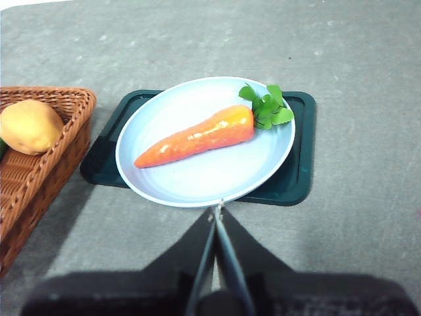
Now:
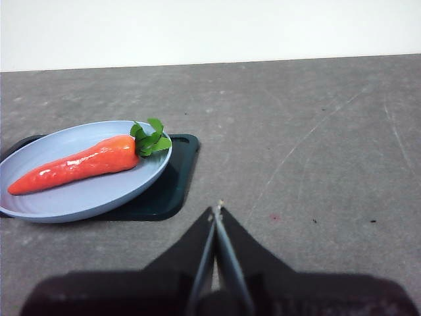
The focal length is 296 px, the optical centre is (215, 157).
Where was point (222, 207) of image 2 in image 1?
[357, 194]
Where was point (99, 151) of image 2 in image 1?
[218, 126]
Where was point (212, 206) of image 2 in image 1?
[345, 192]
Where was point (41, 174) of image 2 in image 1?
[163, 149]
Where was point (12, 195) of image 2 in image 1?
[139, 168]
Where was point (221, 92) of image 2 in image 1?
[329, 23]
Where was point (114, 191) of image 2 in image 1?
[236, 169]
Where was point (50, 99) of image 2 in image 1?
[136, 37]
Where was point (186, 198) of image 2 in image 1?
[312, 179]
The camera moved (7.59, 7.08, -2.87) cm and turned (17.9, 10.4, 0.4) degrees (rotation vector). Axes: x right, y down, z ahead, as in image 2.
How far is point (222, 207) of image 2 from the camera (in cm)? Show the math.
Same point in image 1: (357, 194)
Lens distortion: small
With the camera's turn undone = (357, 194) rotated by (-17.9, -10.4, -0.4) degrees = (305, 288)
Parallax in x = 305 - 222 = 83 px
Pixels from centre = 305 - 215 = 90 px
Depth = (focal length * move right - pixels from centre * move ahead) / parallax = (296 * 7.59 - 90 * (-2.87)) / 83 = (2246.64 - (-258.3)) / 83 = 2504.94 / 83 = 30.2 cm
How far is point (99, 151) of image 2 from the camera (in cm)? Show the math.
Same point in image 1: (218, 126)
Lens distortion: small
With the camera's turn undone = (218, 126) rotated by (-17.9, -10.4, -0.4) degrees = (163, 220)
Parallax in y = 220 - 151 = 69 px
Pixels from centre = 220 - 157 = 63 px
Depth = (focal length * move down - pixels from centre * move ahead) / parallax = (296 * 7.08 - 63 * (-2.87)) / 69 = (2095.68 - (-180.81)) / 69 = 2276.49 / 69 = 33.0 cm
